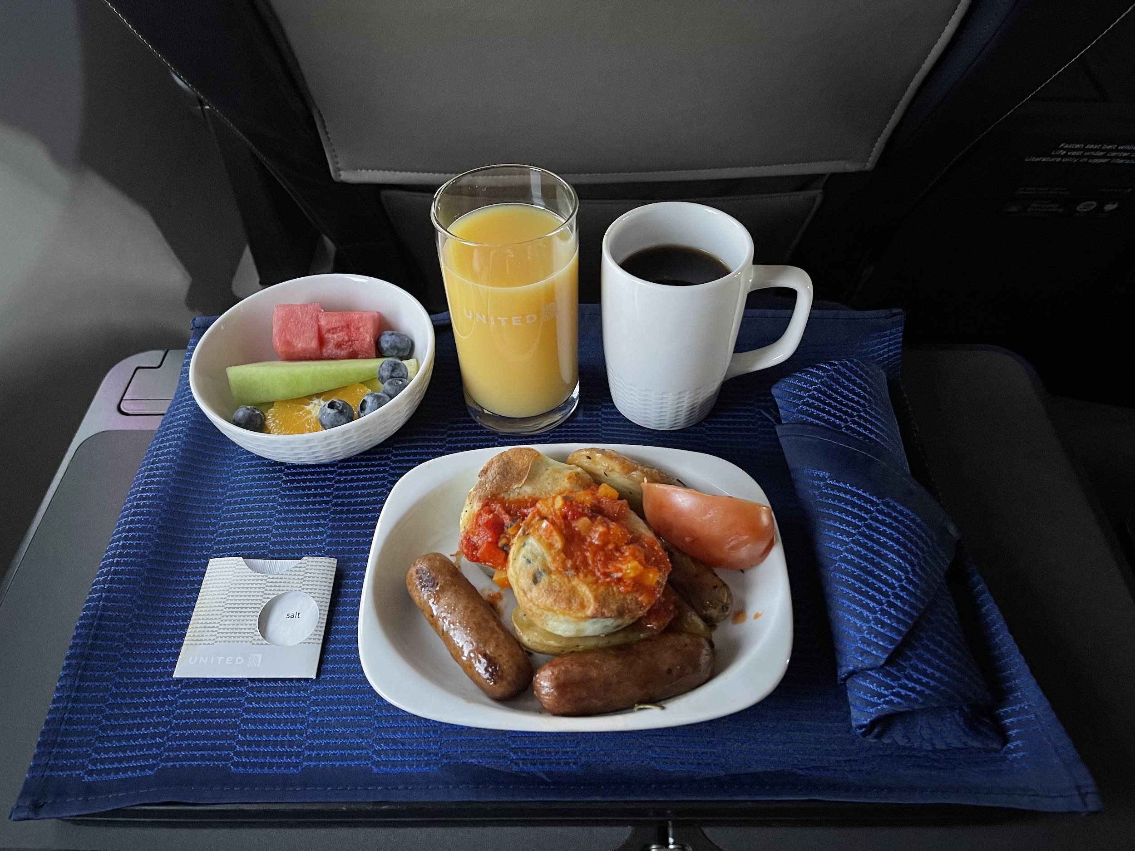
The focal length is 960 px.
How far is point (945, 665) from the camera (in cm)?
37.7
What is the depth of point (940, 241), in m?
0.553
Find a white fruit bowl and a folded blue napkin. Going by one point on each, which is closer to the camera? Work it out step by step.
White fruit bowl: pixel (258, 346), depth ≈ 48.9 cm
Folded blue napkin: pixel (881, 564), depth ≈ 39.5 cm
Depths: 39.5 < 48.9
Closer: folded blue napkin
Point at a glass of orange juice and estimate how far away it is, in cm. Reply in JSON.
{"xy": [512, 293], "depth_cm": 41.9}
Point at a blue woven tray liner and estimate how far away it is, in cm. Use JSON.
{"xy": [441, 760], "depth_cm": 37.9}
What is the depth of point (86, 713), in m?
0.392
